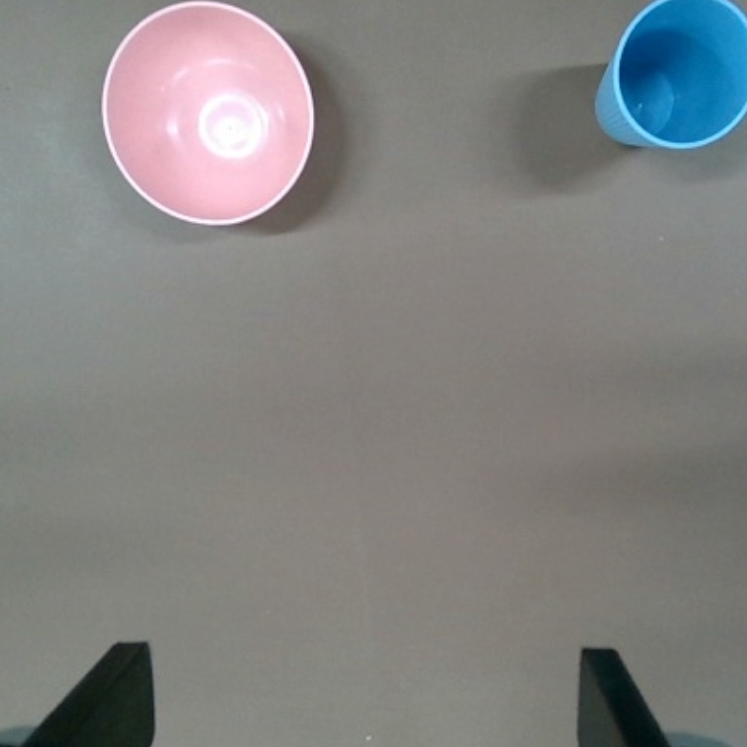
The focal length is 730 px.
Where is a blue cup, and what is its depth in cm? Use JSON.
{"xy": [686, 68], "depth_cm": 47.6}
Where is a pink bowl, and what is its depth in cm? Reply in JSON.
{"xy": [205, 87], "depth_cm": 49.4}
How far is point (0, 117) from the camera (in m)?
0.514
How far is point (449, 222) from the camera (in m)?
0.530
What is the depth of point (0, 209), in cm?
52.9
